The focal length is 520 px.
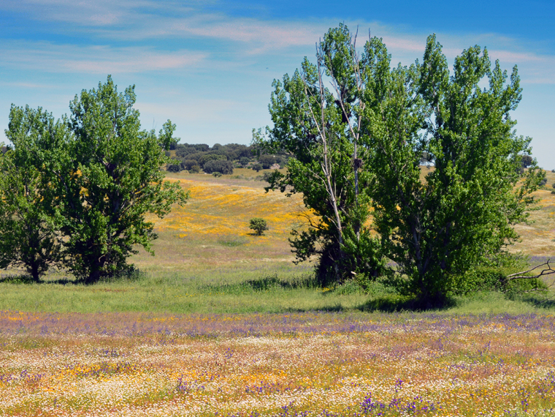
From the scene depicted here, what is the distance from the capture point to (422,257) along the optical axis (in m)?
27.1

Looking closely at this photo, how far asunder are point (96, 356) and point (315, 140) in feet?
85.1

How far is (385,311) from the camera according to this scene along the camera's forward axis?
26817 millimetres

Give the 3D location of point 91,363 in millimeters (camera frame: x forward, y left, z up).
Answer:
(13364, 4649, -3875)

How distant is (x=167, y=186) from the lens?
138 ft

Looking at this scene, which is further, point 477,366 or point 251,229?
point 251,229

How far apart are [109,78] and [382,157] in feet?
81.7

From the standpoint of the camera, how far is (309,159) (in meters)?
37.5

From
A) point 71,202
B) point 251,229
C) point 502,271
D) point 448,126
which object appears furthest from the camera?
point 251,229

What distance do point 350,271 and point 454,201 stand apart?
41.6ft

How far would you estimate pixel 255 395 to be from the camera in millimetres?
10213

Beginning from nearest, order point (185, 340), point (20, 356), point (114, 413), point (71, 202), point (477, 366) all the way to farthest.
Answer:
point (114, 413) → point (477, 366) → point (20, 356) → point (185, 340) → point (71, 202)

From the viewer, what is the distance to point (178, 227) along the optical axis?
7788 cm

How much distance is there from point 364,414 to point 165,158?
34.9m

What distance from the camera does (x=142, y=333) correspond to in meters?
18.3

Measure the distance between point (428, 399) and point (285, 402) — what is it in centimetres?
263

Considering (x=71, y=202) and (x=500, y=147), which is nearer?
(x=500, y=147)

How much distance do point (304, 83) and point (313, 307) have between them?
54.2 ft

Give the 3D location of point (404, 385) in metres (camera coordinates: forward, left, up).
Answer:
(10.41, -2.57, -3.56)

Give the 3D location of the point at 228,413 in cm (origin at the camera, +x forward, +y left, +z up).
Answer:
(915, 85, -357)

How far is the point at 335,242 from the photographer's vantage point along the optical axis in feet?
124

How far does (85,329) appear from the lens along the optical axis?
1927cm

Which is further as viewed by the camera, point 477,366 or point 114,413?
point 477,366
